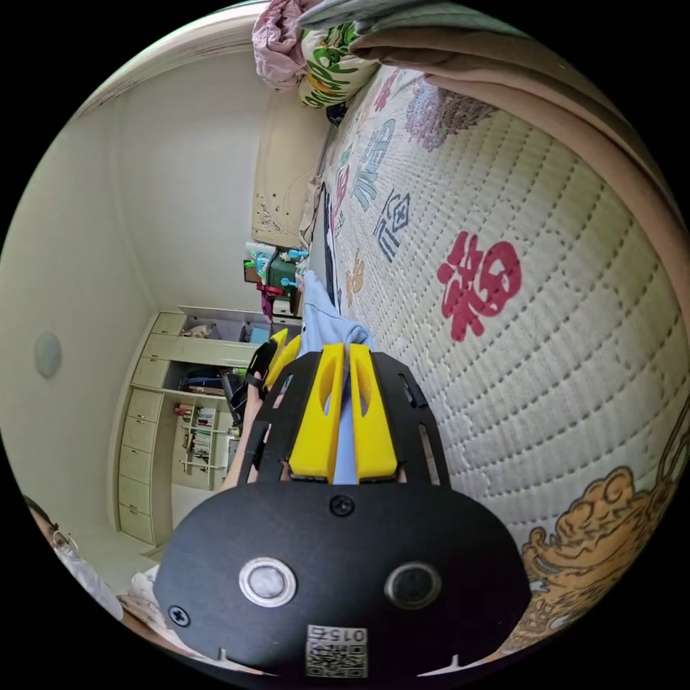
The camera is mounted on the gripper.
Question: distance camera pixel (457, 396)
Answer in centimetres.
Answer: 9.2 cm

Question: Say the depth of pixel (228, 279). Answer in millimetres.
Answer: 2412 mm

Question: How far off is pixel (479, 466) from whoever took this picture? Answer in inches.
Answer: 2.8 in

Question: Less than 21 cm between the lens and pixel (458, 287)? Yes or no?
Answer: yes

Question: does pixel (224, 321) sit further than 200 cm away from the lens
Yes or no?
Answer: yes

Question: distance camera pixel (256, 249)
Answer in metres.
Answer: 2.063 m

